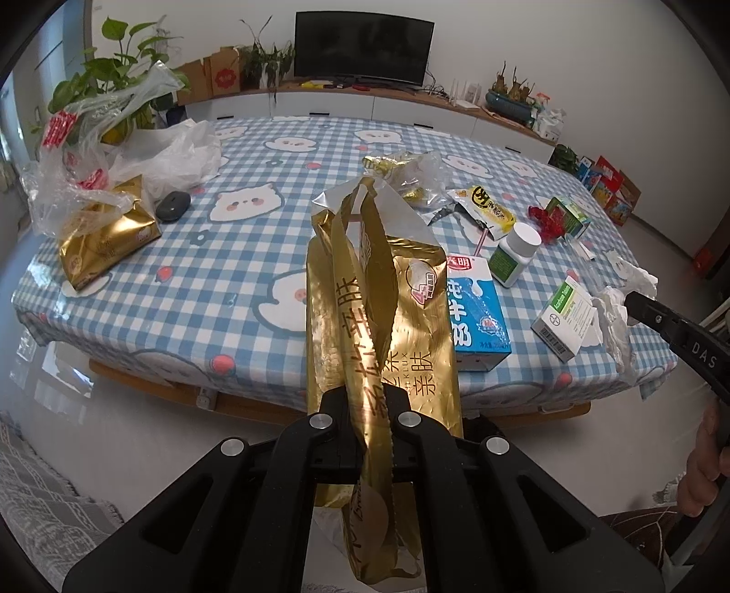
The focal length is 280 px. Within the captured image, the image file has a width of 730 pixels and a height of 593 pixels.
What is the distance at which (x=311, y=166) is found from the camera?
0.415 meters

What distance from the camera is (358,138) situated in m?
0.498

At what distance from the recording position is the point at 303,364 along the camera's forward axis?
0.228m

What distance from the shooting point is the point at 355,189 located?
0.433ft

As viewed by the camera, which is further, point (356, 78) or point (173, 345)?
point (356, 78)

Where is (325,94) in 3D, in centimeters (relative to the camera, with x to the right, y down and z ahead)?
(-19.4, -107.7, 118.1)

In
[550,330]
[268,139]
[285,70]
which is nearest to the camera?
[550,330]

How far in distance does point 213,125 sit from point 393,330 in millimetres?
716

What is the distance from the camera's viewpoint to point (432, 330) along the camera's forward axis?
149mm

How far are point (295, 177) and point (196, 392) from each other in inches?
16.89

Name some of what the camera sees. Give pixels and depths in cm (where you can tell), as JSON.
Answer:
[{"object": "tall gold foil bag", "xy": [388, 300], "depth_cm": 12.1}, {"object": "tissue", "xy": [616, 315]}, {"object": "mouse", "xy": [173, 204], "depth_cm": 30.6}]

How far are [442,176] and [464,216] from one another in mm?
67

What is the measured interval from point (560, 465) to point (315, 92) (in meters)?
1.887

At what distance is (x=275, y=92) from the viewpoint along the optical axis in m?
1.158

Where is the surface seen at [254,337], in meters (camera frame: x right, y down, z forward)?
(-0.097, 0.034, 0.237)

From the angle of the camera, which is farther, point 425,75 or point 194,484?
point 425,75

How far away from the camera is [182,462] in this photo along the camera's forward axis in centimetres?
50.2

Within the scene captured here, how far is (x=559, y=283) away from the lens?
32.3 centimetres
